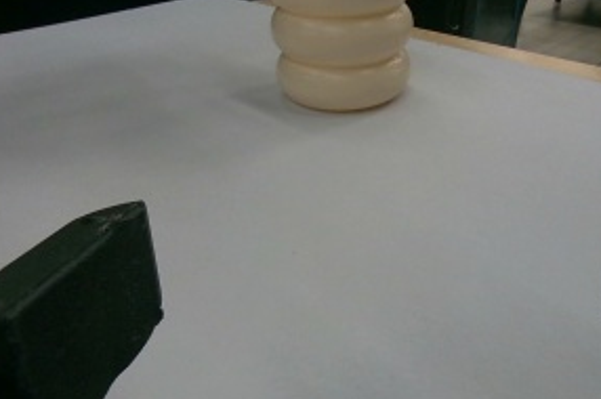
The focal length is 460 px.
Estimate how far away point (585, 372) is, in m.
0.16
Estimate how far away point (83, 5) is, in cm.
71.5
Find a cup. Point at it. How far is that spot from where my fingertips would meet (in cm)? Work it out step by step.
Where the fingertips would meet: at (386, 251), depth ≈ 11.2 cm
Cup: at (341, 40), depth ≈ 29.9 cm
Ahead = object depth - fingertip depth = 29.9 - 11.2 = 18.7 cm
Right of the fingertips ≈ -1.5 cm
Down from the fingertips ≈ -12.7 cm
Straight-line distance = √(ahead² + right² + down²) = √(18.7² + (-1.5)² + (-12.7)²) = 22.7 cm
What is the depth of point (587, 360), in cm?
16.3
